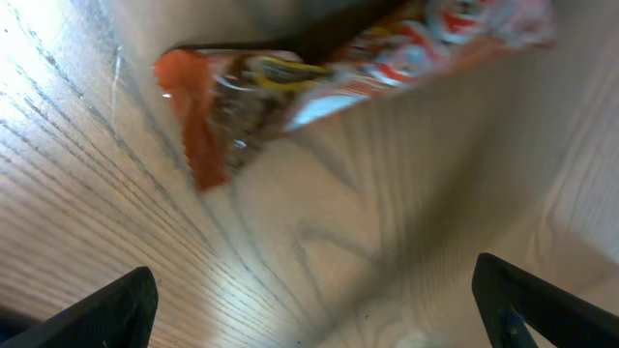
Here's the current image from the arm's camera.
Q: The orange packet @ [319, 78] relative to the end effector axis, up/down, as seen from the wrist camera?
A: 2.2 inches up
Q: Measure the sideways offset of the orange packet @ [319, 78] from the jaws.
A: 0.2 inches right
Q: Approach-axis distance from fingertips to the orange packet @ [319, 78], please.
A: 1.8 inches
